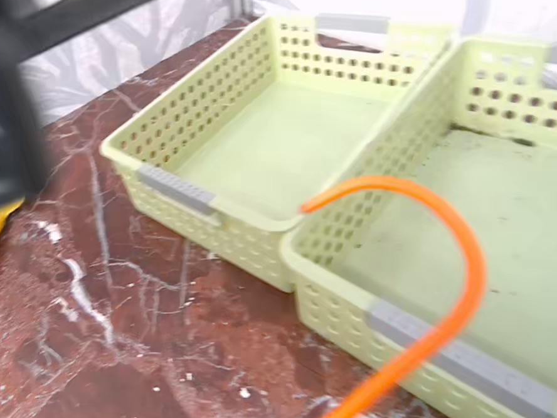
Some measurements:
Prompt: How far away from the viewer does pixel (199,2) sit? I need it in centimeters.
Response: 73.7 centimeters.

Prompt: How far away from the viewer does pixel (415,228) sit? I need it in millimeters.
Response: 391 millimeters.

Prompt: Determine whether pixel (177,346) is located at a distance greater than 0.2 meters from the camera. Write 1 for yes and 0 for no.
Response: 1

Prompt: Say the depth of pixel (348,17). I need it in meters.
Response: 0.494 meters.

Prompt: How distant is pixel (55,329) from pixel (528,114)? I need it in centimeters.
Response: 45.4 centimeters.

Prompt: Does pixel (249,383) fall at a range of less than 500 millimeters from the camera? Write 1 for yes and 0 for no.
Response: 1

